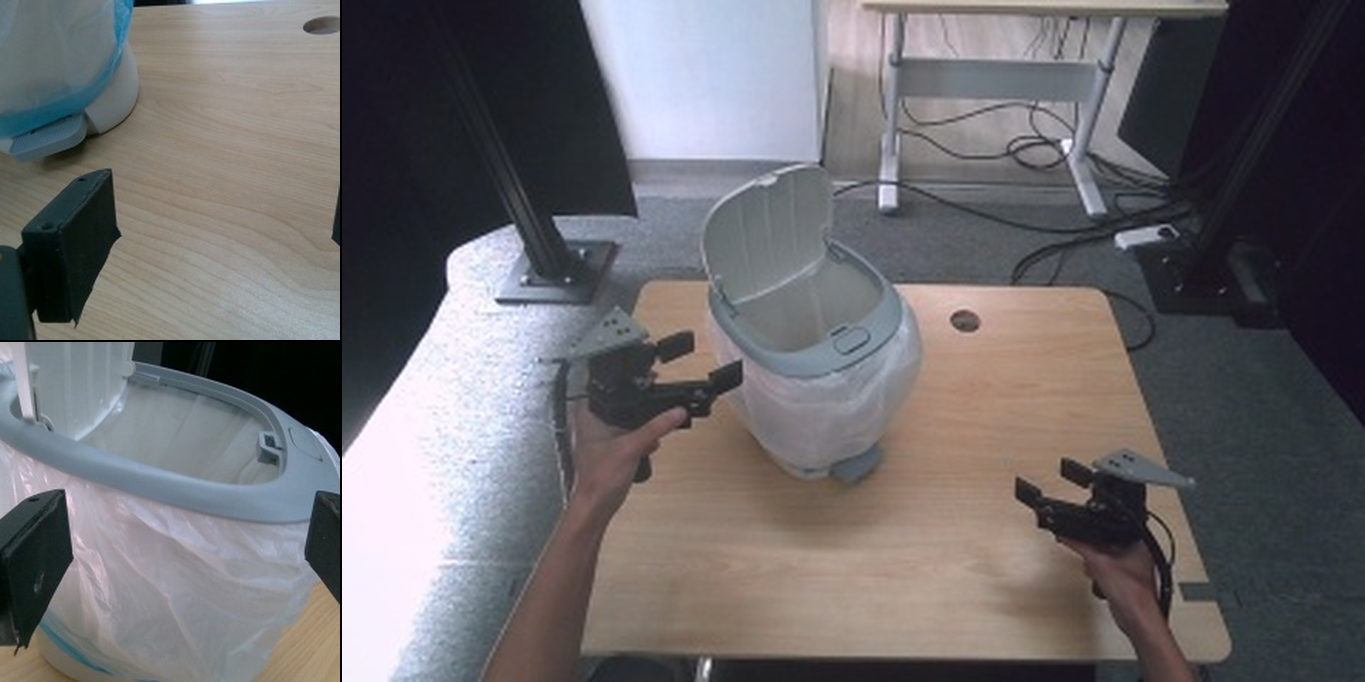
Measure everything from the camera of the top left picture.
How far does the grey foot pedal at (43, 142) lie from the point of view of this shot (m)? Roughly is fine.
0.27
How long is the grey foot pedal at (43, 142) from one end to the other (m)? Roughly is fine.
0.07
